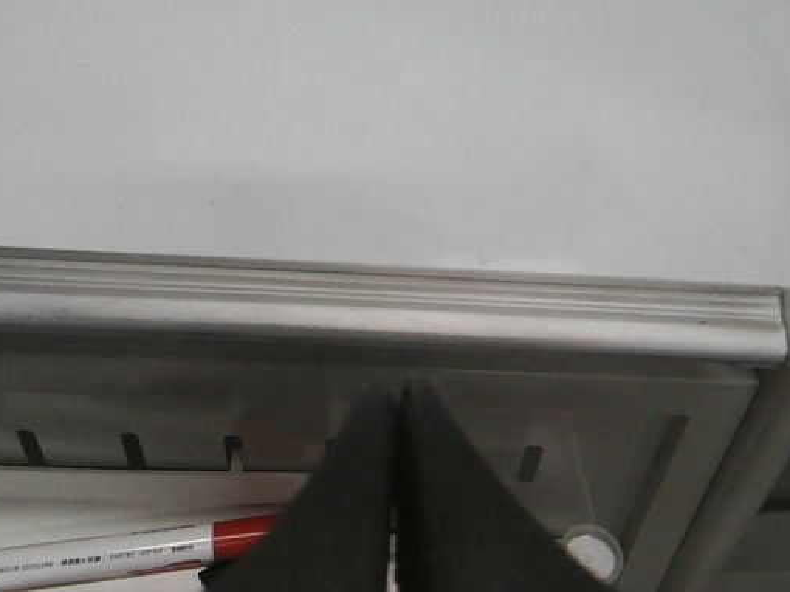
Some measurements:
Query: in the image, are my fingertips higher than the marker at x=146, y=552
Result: yes
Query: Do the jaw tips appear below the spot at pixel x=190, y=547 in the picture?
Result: no
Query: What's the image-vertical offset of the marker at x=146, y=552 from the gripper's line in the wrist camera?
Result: down: 148 mm
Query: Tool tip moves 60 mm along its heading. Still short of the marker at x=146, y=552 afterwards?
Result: yes
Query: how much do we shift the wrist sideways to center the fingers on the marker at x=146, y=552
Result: left: 98 mm
